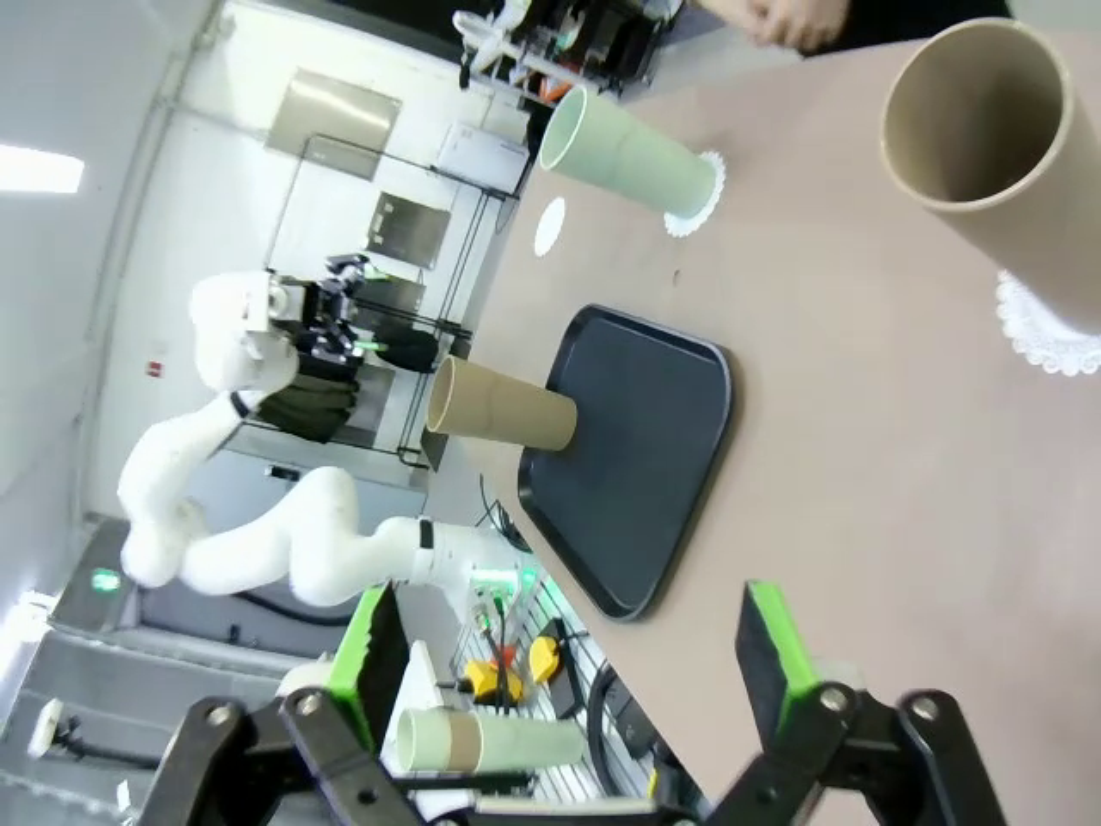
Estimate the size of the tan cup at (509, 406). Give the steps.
Real size: about 16.6 cm
Opposite edges: (432, 392), (574, 418)
Size in pixels = sqrt((574 - 432)^2 + (418 - 392)^2) = 144 px
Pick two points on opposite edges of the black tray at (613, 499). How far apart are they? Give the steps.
Real size: about 26.5 cm
Opposite edges: (578, 580), (663, 329)
Size in pixels = sqrt((663 - 578)^2 + (580 - 329)^2) = 265 px
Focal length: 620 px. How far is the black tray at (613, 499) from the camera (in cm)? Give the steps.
Depth = focal length * real size / size in pixels = 620 * 26.5 / 265 = 62.0 cm
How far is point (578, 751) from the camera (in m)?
0.80
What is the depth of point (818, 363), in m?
0.41
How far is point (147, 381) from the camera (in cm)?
375.0
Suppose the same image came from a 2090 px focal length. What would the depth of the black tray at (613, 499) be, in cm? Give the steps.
Depth = focal length * real size / size in pixels = 2090 * 26.5 / 265 = 209.0 cm
